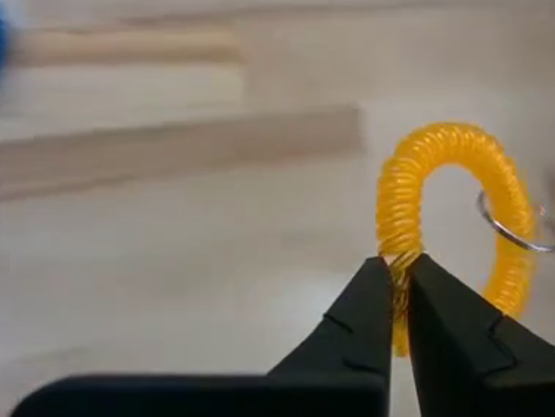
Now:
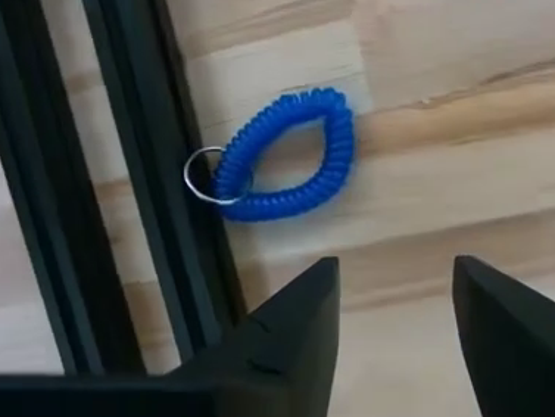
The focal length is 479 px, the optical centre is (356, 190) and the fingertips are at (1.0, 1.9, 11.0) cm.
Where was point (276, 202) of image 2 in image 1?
out of view
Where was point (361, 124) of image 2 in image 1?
[14, 36]
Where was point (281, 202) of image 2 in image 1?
out of view
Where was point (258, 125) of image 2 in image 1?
out of view
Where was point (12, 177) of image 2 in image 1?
out of view
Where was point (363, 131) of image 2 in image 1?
[15, 42]
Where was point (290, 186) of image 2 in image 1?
out of view
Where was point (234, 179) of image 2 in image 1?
out of view
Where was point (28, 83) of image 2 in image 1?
out of view
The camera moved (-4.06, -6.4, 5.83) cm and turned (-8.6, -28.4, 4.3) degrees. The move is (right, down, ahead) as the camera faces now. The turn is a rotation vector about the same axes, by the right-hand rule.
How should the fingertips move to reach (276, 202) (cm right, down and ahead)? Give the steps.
In image 1: out of view, so can't triangulate
Estimated depth ≈ 16.8 cm
Right of the camera = (x − centre x) × depth ÷ focal length = (276 − 356) × 16.8 ÷ 479 = -2.8 cm
Down from the camera = (y − centre y) × depth ÷ focal length = (202 − 190) × 16.8 ÷ 479 = 0.4 cm
From the fingertips = (right, down, depth) − fingertips = (-2.8, 0.4, 16.8) − (1.0, 1.9, 11.0) = (-3.8, -1.5, 5.8) cm
Would the fingertips close on that exact spot? no
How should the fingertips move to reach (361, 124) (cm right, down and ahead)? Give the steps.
In image 1: (14, 36)
Lens distortion: small
Corrected for the turn = (14, 36) rotated by (8.6, 28.4, -4.3) degrees = (277, 4)
Shift in y = 4 − 124 = -120 px
Pixels from centre = 4 − 190 = -186 px
Depth = (focal length × move down − pixels from centre × move ahead) ÷ shift = (479 × (-6.4) − (-186) × 5.83) ÷ (-120) = (-3065.6 − (-1084.38)) ÷ (-120) = -1981.22 ÷ (-120) = 16.5 cm
Right of the camera = (x − centre x) × depth ÷ focal length = (361 − 356) × 16.5 ÷ 479 = 0.2 cm
Down from the camera = (y − centre y) × depth ÷ focal length = (124 − 190) × 16.5 ÷ 479 = -2.3 cm
From the fingertips = (right, down, depth) − fingertips = (0.2, -2.3, 16.5) − (1.0, 1.9, 11.0) = (-0.8, -4.2, 5.5) cm
Would the fingertips close on that exact spot? no
